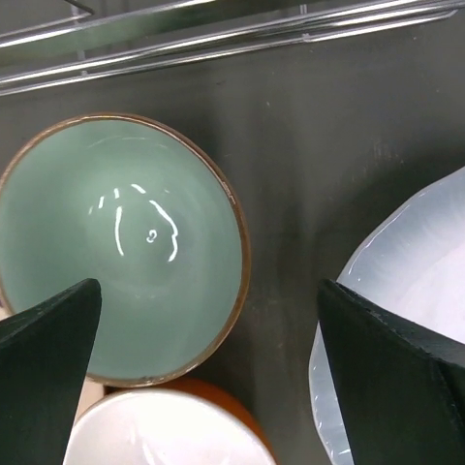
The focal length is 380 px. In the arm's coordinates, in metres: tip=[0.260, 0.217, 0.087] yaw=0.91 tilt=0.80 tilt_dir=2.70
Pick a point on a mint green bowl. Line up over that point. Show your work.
Mint green bowl: at (111, 199)
Going straight down, the gripper lands at: (219, 276)
Error right in the image ≈ -0.061 m
Error up in the image ≈ 0.033 m
Image right, in the arm's axes = (cos(yaw), sin(yaw)) = (cos(0.91), sin(0.91)) = (0.614, 0.790)
Image up, in the arm's axes = (-sin(yaw), cos(yaw)) = (-0.790, 0.614)
Move = error right × image right + error up × image up = -0.061 × (0.614, 0.790) + 0.033 × (-0.790, 0.614) = (-0.064, -0.028) m
Goal = tip + move = (0.260, 0.217) + (-0.064, -0.028) = (0.196, 0.189) m
Length of the move = √((-0.064)² + (-0.028)²) = 0.070 m
Already lined up (within 0.02 m)? 0.070 ≥ 0.02, so no
